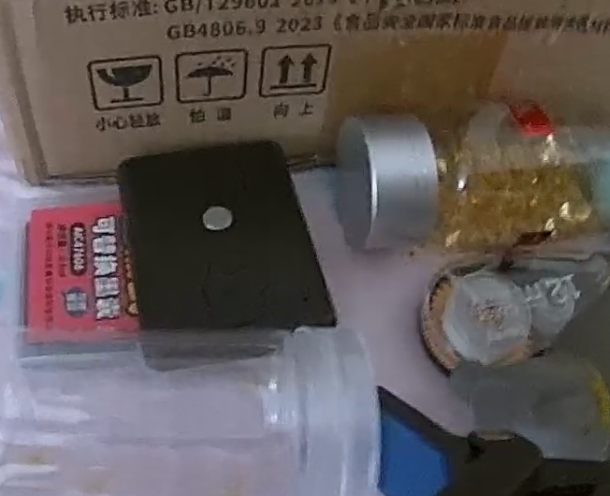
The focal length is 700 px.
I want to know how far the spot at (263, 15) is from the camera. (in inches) 7.0 inches.
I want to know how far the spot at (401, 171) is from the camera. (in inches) 7.5 inches.
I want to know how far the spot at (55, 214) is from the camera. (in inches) 7.8 inches.
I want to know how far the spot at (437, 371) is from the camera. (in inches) 7.9 inches.
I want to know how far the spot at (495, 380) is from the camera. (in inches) 6.4 inches.
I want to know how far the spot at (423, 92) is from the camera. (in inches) 8.4 inches.
